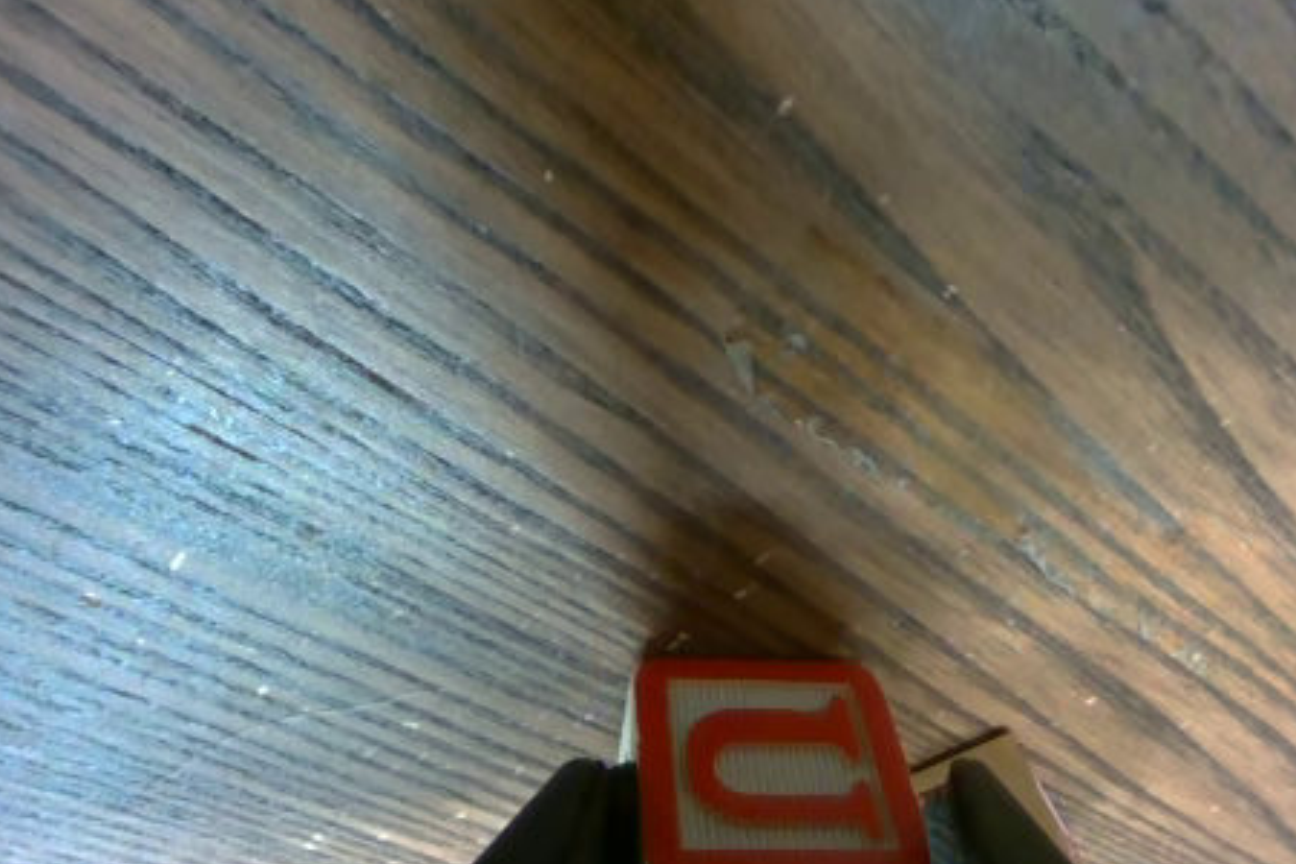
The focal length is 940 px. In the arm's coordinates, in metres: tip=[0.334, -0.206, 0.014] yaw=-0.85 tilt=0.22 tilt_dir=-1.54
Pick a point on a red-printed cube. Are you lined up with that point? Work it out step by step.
Red-printed cube: pixel (776, 784)
Going straight down, the gripper lands at: (739, 813)
Gap right in the image ≈ 0.003 m
Gap up in the image ≈ 0.004 m
Image right, in the arm's axes = (cos(yaw), sin(yaw)) = (cos(-0.85), sin(-0.85)) = (0.660, -0.751)
Image up, in the arm's axes = (-sin(yaw), cos(yaw)) = (0.751, 0.660)
Move = gap right · image right + gap up · image up = 0.003 · (0.660, -0.751) + 0.004 · (0.751, 0.660) = (0.005, 0.000) m
Target = tip + move = (0.334, -0.206) + (0.005, 0.000) = (0.339, -0.206) m
Length of the move = √(0.005² + 0.000²) = 0.005 m
Lined up (within 0.02 m)? 0.005 < 0.02, so yes
